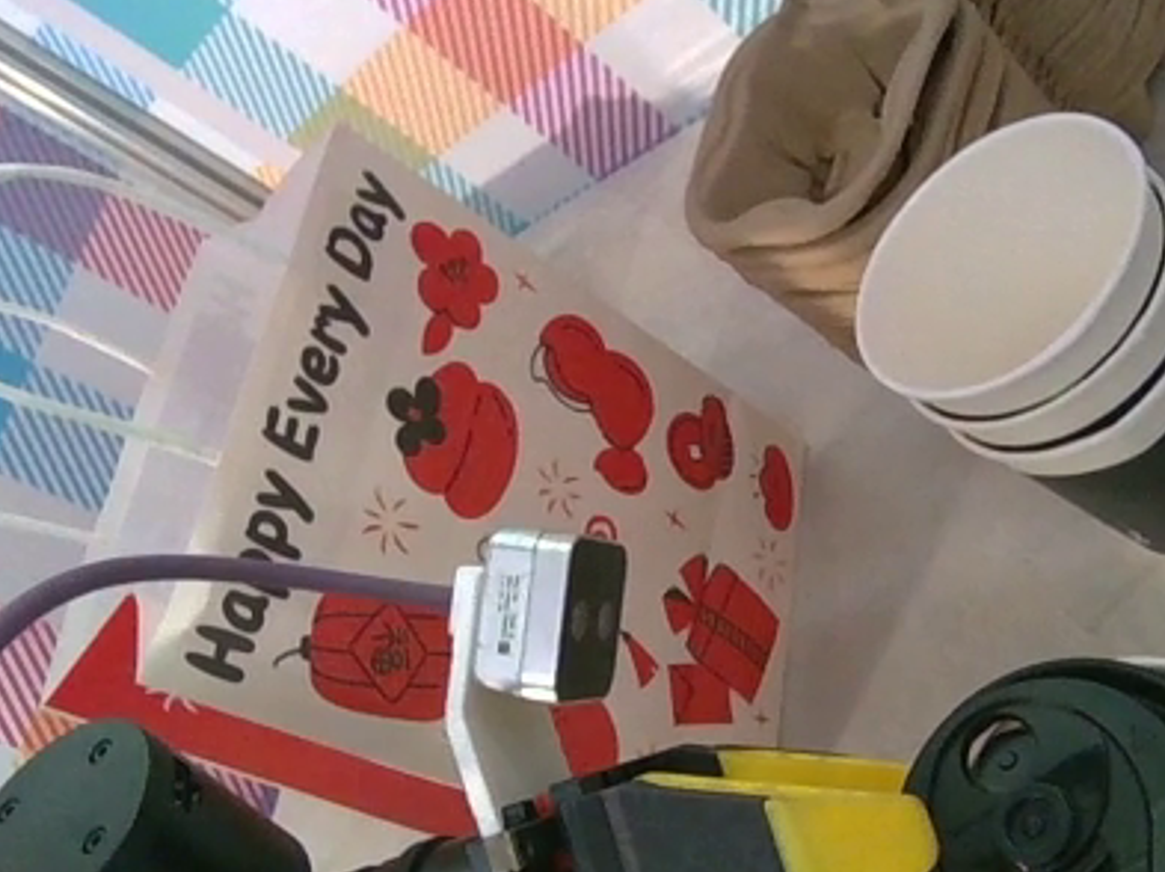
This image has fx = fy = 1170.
Does the cup have a width above 0.18 metres?
A: No B: Yes
A
Would the cup need to be nudged right or left to be horizontally centred in the image?
A: right B: left
B
